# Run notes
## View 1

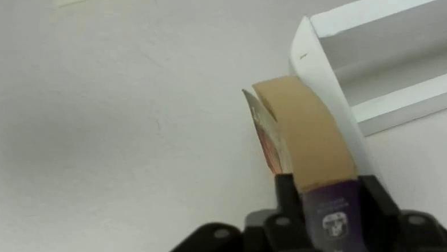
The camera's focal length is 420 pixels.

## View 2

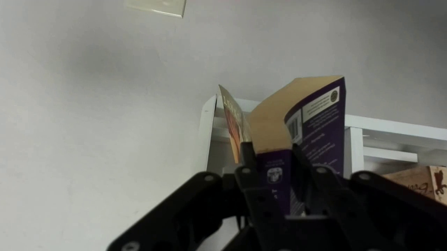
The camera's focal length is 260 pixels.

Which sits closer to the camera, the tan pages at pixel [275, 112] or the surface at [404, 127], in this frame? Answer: the tan pages at pixel [275, 112]
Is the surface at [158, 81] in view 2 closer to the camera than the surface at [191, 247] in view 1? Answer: no
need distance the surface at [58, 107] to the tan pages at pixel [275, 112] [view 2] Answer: 50.3 cm
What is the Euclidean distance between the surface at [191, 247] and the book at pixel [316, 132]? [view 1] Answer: 8.1 cm
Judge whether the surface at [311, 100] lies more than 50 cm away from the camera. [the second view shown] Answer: no
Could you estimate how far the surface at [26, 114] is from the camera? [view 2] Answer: 50.5 cm
